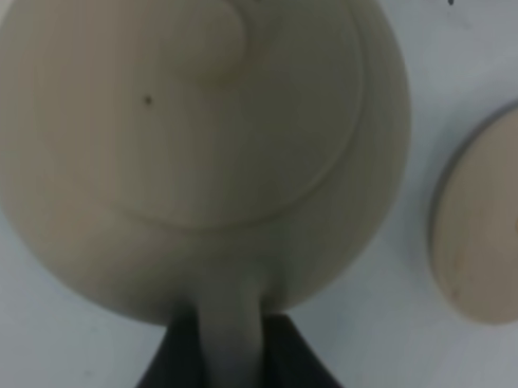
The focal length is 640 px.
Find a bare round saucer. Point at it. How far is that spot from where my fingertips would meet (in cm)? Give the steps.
Where the fingertips would meet: at (217, 344), depth ≈ 12.0 cm
Bare round saucer: at (493, 216), depth ≈ 30.1 cm
Forward = object depth - fingertip depth = 30.1 - 12.0 = 18.1 cm
Right of the fingertips ≈ 13.2 cm
Down from the fingertips ≈ -1.5 cm
Straight-line distance = √(forward² + right² + down²) = √(18.1² + 13.2² + (-1.5)²) = 22.5 cm
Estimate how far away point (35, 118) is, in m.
0.216
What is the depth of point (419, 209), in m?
0.298
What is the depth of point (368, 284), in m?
0.299
